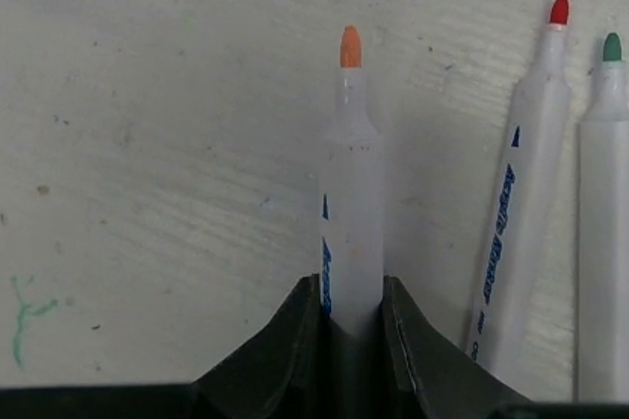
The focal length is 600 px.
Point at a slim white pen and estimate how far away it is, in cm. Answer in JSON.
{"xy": [353, 155], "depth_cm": 11.3}
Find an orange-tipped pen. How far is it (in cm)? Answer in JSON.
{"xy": [350, 49], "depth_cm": 14.6}
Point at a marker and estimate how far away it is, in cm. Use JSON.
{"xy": [608, 127], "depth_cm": 13.7}
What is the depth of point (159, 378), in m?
0.164
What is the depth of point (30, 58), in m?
0.160
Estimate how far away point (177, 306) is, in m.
0.161
